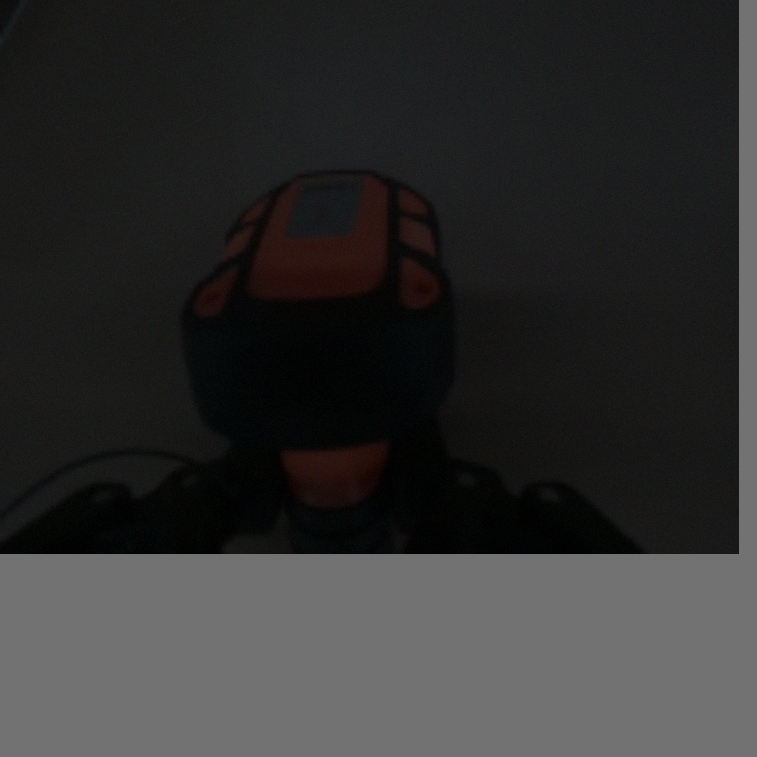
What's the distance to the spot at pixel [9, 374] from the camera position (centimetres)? 19.2
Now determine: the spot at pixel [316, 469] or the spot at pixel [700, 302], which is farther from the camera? spot at pixel [700, 302]
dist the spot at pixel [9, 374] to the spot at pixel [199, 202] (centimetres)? 11.4
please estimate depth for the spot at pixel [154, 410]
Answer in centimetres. 19.3
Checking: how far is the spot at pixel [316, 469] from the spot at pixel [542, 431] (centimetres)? 12.1
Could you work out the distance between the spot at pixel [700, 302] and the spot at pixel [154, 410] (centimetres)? 23.4
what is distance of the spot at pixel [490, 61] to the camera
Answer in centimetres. 17.1
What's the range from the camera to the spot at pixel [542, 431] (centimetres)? 19.0
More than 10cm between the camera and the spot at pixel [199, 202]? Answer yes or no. Yes
